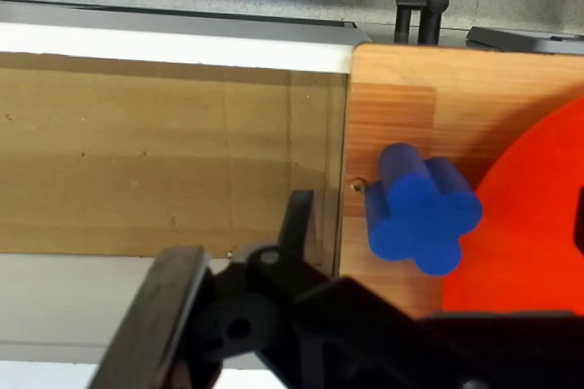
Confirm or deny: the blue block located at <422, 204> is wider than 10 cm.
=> no
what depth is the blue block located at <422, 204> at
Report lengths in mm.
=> 184 mm
